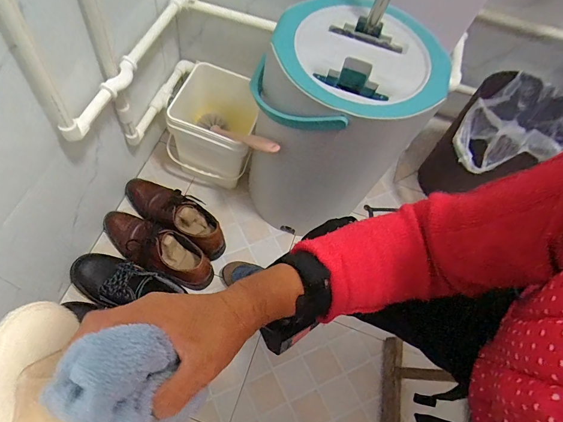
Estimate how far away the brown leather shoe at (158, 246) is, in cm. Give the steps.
Edges: (103, 223), (214, 275)
Real size across the view ≈ 27.2 cm
Size in the image = √((214 - 103)² + (275 - 223)²) = 123 px
Focal length ≈ 350 px
Depth = focal length · real size / size in the image = 350 · 27.2 / 123 = 77.4 cm
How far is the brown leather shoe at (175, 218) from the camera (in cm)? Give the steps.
Edges: (126, 183), (225, 246)
Real size across the view ≈ 27.5 cm
Size in the image = √((225 - 126)² + (246 - 183)²) = 117 px
Depth = focal length · real size / size in the image = 350 · 27.5 / 117 = 82.3 cm
